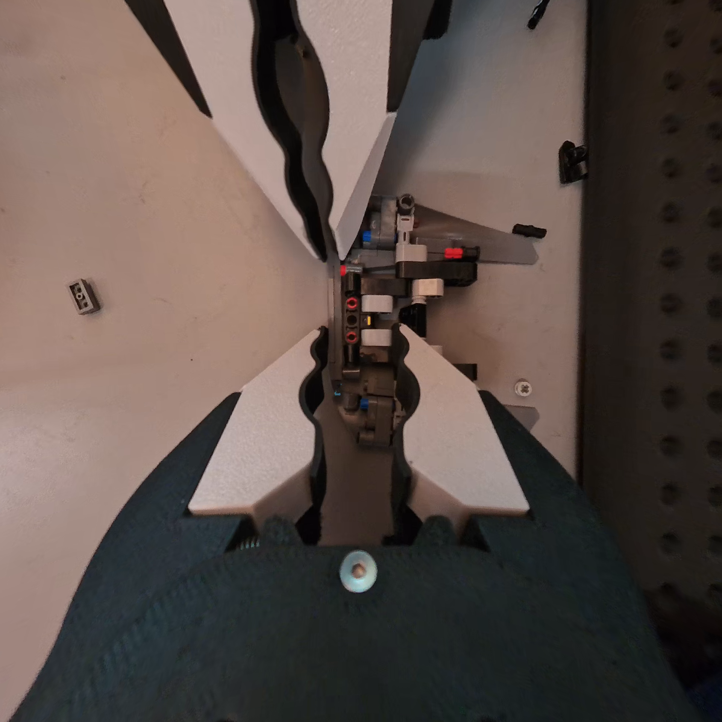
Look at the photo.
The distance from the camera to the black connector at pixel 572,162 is 15.9 centimetres.
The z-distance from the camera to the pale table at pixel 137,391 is 15.2 centimetres.
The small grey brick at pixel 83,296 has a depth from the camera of 14.9 centimetres.
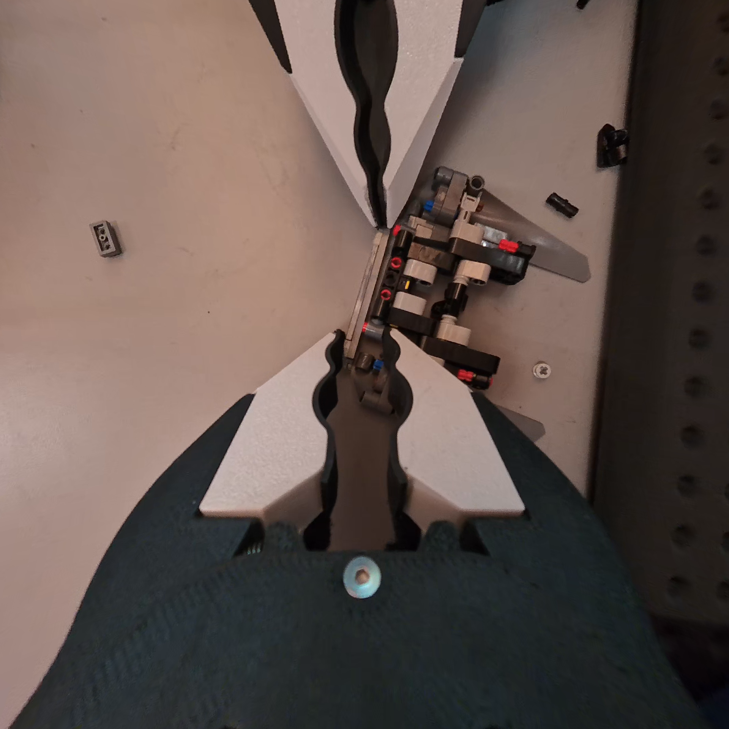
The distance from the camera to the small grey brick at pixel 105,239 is 14.9 centimetres.
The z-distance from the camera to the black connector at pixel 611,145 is 15.8 centimetres.
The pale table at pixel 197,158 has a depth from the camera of 15.6 centimetres.
